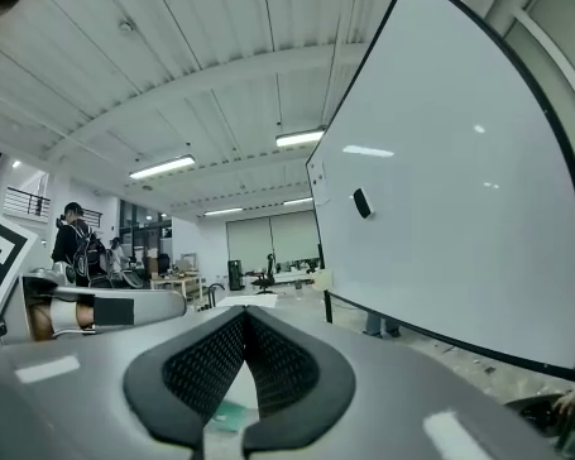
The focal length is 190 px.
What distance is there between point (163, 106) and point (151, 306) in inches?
91.83

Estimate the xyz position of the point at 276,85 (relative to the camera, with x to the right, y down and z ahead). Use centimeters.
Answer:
(-6.7, -148.5, 166.1)

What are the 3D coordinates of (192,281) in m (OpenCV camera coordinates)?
(-2.205, 1.253, 4.083)

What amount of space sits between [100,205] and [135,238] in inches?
56.47

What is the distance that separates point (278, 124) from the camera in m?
2.32

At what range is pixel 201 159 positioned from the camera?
2.77m

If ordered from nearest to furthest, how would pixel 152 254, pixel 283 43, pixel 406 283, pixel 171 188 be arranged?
pixel 406 283, pixel 283 43, pixel 171 188, pixel 152 254

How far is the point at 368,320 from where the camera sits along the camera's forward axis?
1985 millimetres

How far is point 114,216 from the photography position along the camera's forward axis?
3877 mm

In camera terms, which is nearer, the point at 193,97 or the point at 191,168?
the point at 193,97

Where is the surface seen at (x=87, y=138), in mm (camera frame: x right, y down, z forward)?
(-2202, -1027, 1279)

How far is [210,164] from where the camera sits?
2.99 m

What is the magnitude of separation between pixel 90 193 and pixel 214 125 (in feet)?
14.87

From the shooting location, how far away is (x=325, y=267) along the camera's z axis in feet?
3.78

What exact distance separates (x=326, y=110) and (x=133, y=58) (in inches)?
78.71

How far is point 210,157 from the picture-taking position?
276.1 cm

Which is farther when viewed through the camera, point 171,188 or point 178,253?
point 178,253

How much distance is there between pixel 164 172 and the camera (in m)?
2.90

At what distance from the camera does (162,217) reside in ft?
13.34

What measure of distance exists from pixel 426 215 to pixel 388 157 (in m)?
0.21

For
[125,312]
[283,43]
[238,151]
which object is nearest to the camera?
[125,312]

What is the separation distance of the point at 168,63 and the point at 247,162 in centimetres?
200.9

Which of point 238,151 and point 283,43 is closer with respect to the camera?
point 283,43
